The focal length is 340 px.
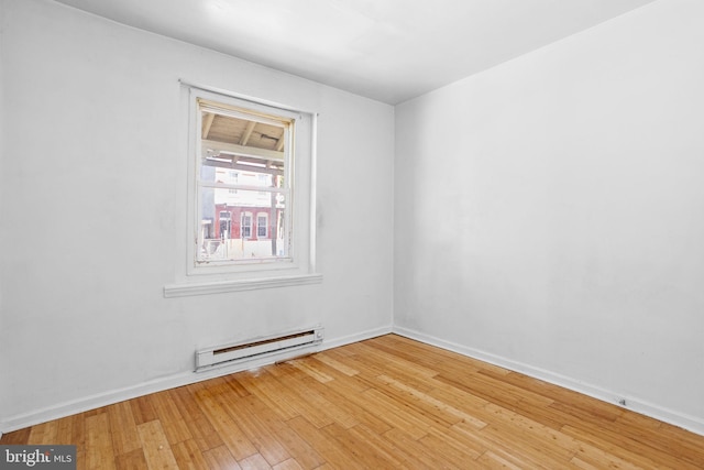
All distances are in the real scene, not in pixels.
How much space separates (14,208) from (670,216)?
4.23 meters

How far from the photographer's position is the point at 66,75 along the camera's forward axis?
2.34m

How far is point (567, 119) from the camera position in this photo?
2.75 metres

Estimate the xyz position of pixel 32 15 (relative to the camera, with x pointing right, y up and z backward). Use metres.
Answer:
(-2.08, 1.42, -2.24)

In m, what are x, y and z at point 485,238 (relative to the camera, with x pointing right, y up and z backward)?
(1.29, -0.03, -3.33)

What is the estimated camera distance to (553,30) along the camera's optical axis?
2637mm

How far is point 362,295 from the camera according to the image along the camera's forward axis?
13.1 ft

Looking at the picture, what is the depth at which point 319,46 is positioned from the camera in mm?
2873

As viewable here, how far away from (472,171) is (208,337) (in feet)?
9.50

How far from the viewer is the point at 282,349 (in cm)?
329

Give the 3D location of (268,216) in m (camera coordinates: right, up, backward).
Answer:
(-0.82, 0.19, -3.42)

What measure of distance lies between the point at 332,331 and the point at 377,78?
2680 millimetres

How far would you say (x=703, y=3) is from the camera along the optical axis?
84.4 inches

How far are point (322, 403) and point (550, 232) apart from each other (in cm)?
226

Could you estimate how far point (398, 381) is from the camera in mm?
2850

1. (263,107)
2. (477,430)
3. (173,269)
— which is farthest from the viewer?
(263,107)

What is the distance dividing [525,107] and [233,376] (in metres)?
3.43

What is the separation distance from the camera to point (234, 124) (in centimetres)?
321

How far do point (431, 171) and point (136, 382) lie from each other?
3.33m

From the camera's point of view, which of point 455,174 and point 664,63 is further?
point 455,174

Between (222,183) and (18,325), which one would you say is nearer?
(18,325)

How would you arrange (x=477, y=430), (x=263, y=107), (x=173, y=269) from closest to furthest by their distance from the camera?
(x=477, y=430), (x=173, y=269), (x=263, y=107)

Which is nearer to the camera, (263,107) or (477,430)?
(477,430)
